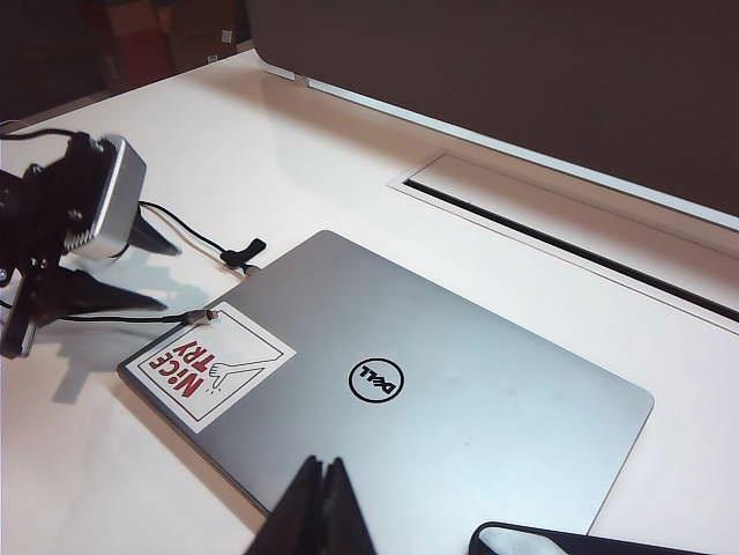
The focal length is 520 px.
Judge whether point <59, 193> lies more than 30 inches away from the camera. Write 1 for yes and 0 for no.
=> 0
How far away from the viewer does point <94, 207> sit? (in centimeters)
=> 29.5 centimeters
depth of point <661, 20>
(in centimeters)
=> 47.3 centimeters
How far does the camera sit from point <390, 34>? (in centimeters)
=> 68.2 centimeters
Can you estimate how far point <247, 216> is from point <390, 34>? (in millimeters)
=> 311 millimeters
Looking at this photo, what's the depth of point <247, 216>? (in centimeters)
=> 58.2 centimeters
